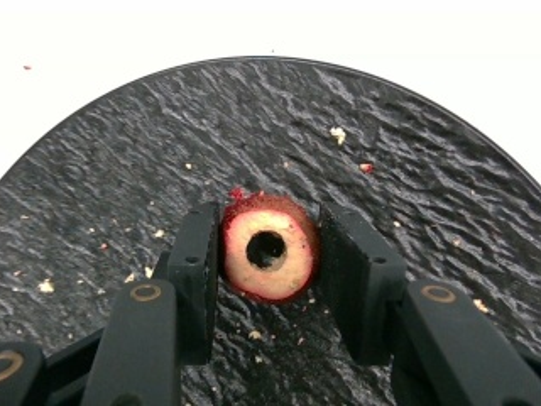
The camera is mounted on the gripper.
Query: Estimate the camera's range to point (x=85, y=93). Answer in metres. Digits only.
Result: 0.15
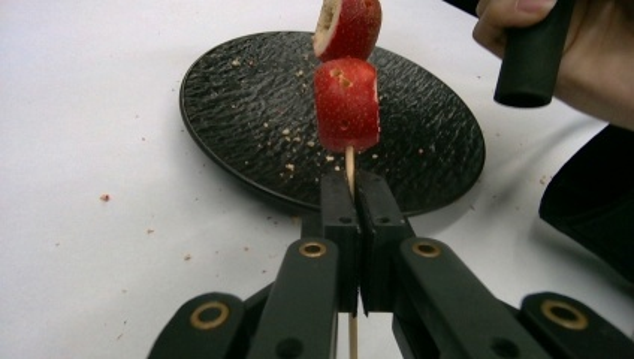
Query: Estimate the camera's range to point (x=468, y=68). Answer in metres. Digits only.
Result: 0.36
